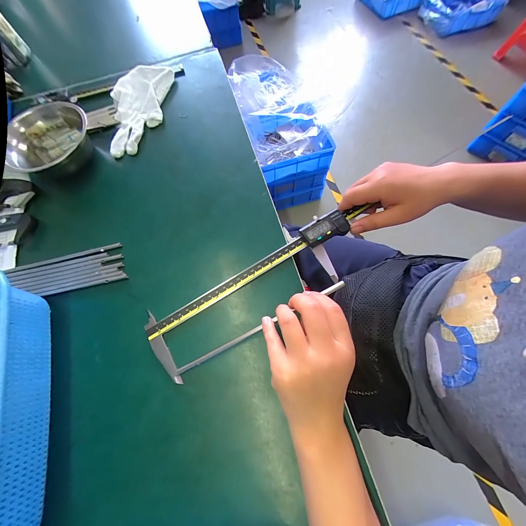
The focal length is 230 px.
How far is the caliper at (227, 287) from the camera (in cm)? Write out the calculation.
Edges: (156, 356), (376, 203)
Real size ~ 32.3 cm
Size in pixels = sqrt((376 - 156)**2 + (356 - 203)**2) = 268 px
Distance from the camera = focal length * real size / size in pixels = 230 * 32.3 / 268 = 27.7 cm
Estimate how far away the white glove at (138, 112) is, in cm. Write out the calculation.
Edges: (146, 65), (119, 158)
Real size ~ 15.9 cm
Size in pixels = sqrt((146 - 119)**2 + (158 - 65)**2) = 97 px
Distance from the camera = focal length * real size / size in pixels = 230 * 15.9 / 97 = 37.7 cm
